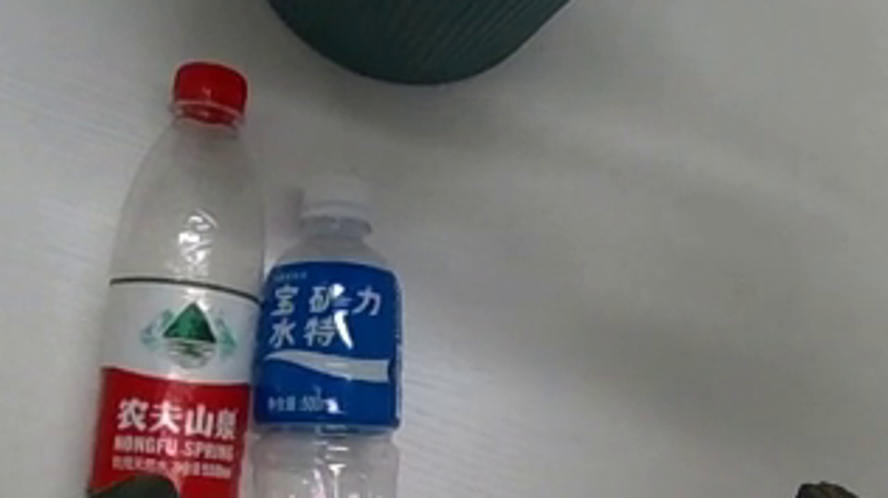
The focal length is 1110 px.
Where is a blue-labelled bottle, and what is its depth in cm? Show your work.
Position in the image: (330, 310)
Edges: (255, 413), (398, 418)
Size in pixels = sqrt((398 - 255)^2 + (418 - 413)^2) = 143 px
Actual size: about 6.1 cm
Distance from the camera = focal length * actual size / size in pixels = 1110 * 6.1 / 143 = 47.3 cm
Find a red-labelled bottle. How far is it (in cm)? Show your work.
Position in the image: (186, 268)
Edges: (104, 315), (255, 328)
Size in pixels = sqrt((255 - 104)^2 + (328 - 315)^2) = 152 px
Actual size: about 6.1 cm
Distance from the camera = focal length * actual size / size in pixels = 1110 * 6.1 / 152 = 44.5 cm
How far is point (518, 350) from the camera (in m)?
0.56
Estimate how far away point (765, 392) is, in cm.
59.5
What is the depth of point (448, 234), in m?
0.55
